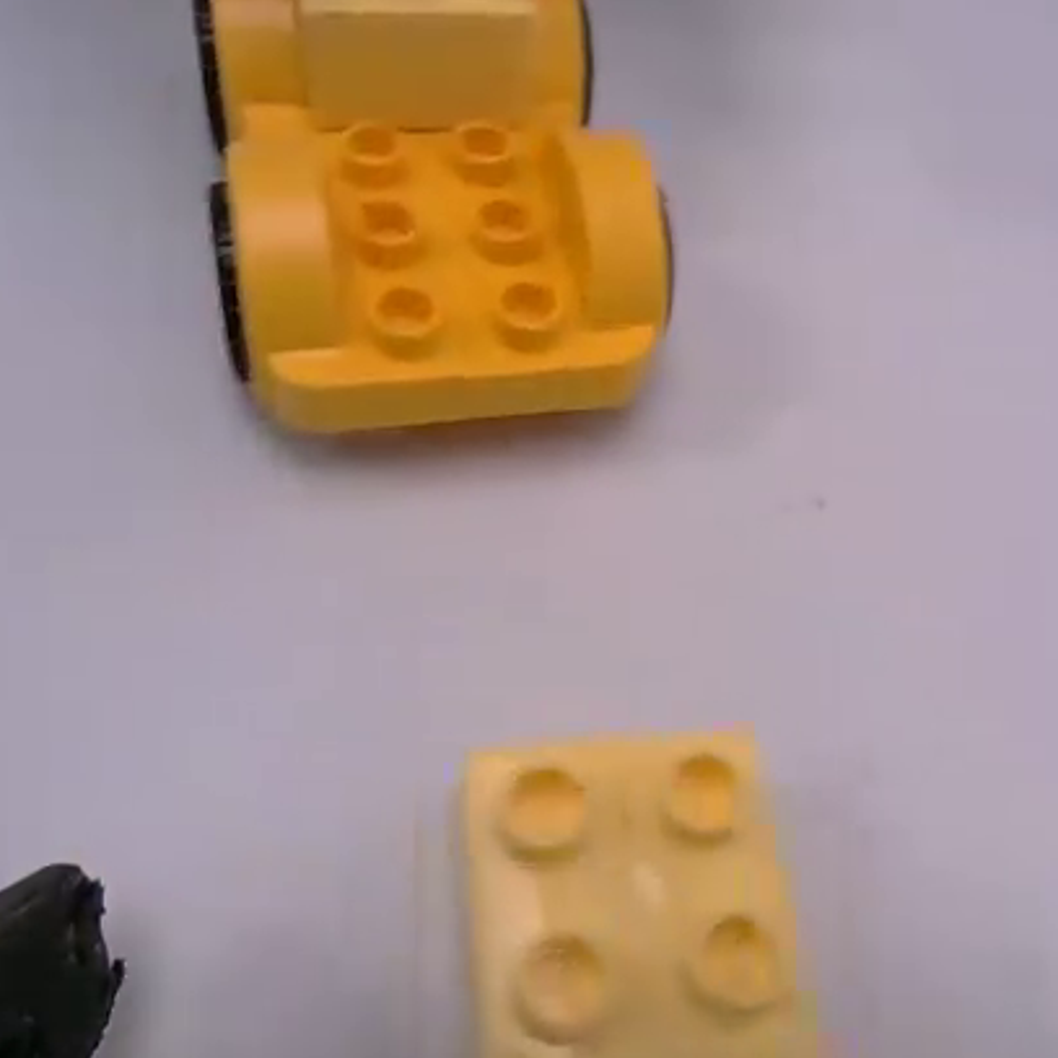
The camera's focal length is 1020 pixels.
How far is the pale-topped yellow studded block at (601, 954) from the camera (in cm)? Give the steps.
Real span ≈ 3.2 cm
Edge pixels: (473, 963), (797, 941)
Span in pixels = √((797 − 473)² + (963 − 941)²) = 325 px
Distance = focal length × real span ÷ span in pixels = 1020 × 3.2 ÷ 325 = 10.0 cm
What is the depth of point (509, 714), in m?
0.13
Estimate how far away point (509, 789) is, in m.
0.10
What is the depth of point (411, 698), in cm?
12.9
